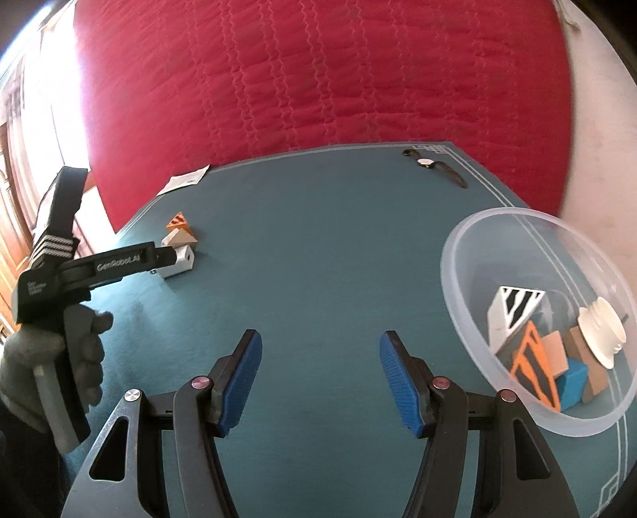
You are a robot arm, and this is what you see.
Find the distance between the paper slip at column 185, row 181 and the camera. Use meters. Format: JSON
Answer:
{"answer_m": 0.549}
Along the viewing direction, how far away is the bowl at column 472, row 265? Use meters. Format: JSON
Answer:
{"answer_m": 0.182}
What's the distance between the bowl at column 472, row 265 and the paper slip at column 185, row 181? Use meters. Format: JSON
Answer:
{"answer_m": 0.647}
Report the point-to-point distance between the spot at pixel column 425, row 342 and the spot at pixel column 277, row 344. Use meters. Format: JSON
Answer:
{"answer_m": 0.105}
